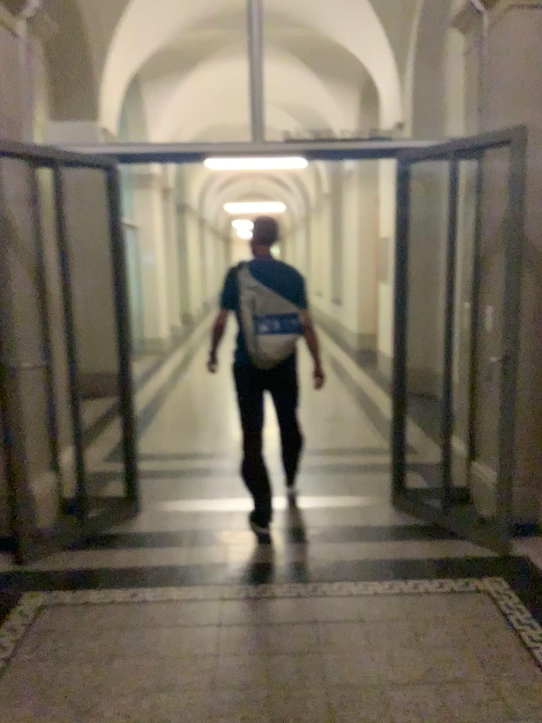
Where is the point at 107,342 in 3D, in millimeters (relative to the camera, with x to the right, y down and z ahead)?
(-1136, -83, 4285)

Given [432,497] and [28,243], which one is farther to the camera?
[432,497]

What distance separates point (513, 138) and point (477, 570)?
7.12 ft

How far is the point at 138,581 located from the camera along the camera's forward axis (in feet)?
9.68

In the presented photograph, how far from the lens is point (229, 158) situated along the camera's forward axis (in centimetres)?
361

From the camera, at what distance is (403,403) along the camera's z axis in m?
3.81

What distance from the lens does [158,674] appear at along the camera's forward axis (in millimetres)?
2285

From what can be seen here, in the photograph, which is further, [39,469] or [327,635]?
[39,469]

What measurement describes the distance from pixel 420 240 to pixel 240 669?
8.17 ft

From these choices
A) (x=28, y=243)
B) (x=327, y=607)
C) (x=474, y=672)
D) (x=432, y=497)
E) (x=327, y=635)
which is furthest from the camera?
(x=432, y=497)

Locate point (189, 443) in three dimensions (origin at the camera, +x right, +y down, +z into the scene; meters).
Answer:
(-0.66, 0.73, 4.99)

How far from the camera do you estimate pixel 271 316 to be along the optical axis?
3.44m

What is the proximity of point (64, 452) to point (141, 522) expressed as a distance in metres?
0.70

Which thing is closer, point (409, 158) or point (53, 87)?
point (409, 158)

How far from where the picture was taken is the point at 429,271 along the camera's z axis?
369 centimetres

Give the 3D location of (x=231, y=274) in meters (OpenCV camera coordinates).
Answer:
(-0.22, -0.46, 3.55)

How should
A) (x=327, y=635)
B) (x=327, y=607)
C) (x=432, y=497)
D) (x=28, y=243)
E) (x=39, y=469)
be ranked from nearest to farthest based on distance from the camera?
(x=327, y=635) < (x=327, y=607) < (x=28, y=243) < (x=39, y=469) < (x=432, y=497)

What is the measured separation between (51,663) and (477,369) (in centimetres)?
266

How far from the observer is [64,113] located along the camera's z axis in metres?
4.07

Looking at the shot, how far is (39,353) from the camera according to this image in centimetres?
353

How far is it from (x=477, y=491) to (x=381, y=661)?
141 centimetres

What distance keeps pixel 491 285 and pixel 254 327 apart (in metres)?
1.36

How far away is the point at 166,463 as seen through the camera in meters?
4.59
